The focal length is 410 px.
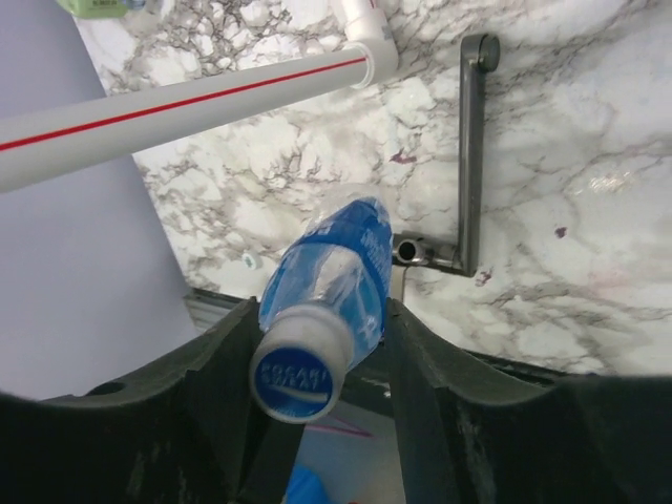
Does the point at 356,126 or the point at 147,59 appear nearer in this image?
the point at 356,126

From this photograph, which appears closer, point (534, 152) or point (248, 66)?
point (534, 152)

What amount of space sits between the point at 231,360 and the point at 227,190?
19.61 inches

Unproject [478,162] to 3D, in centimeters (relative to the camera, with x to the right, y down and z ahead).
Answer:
(10.9, -7.3, 32.2)

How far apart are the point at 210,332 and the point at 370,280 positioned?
0.077 m

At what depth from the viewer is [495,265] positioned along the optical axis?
0.370m

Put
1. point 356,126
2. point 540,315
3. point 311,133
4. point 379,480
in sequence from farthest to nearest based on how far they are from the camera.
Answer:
point 379,480, point 311,133, point 356,126, point 540,315

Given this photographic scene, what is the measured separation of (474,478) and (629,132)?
0.291 metres

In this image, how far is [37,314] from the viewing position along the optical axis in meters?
0.636

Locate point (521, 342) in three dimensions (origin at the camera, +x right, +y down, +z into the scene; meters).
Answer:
(0.173, 0.084, 0.390)

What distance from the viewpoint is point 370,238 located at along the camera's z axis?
18.4 centimetres

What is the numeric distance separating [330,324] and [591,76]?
25.3 centimetres

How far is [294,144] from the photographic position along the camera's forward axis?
453 mm

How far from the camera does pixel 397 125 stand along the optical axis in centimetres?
36.6

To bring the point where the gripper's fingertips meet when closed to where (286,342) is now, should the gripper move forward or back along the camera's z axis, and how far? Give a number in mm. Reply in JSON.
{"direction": "back", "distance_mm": 24}

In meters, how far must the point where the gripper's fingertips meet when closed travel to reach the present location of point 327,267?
0.020

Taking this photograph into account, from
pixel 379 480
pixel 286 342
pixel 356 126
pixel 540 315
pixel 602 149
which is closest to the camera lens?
pixel 286 342

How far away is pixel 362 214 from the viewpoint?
7.88 inches

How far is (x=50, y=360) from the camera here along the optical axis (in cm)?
65.4

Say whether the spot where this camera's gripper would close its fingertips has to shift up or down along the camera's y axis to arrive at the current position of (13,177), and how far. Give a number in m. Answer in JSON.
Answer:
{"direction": "up", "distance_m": 0.047}

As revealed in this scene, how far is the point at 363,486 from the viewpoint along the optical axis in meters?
0.720

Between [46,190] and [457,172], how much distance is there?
628 mm

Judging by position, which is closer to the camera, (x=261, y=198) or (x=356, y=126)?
(x=356, y=126)

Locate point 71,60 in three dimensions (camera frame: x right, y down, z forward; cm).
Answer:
(-42.9, -31.2, 65.2)

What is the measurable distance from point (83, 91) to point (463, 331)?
69.2cm

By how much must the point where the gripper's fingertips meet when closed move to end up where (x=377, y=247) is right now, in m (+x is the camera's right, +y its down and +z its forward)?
(0.023, -0.023, 0.038)

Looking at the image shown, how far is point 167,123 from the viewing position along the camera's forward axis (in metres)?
0.189
